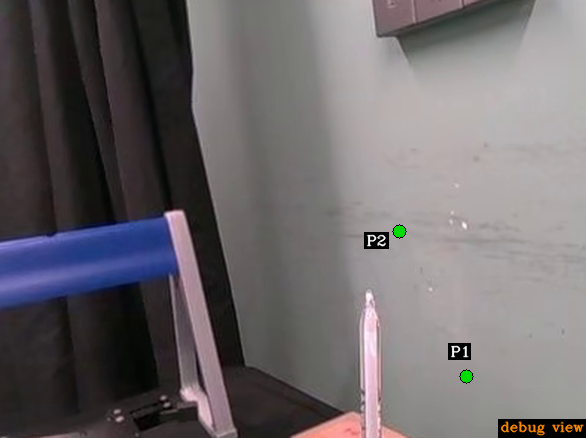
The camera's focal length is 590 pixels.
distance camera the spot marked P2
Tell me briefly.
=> Approximately 0.982 m.
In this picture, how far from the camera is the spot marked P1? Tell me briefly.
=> Somewhere near 0.902 m.
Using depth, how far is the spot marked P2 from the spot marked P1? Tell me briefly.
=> Estimated: 0.264 m.
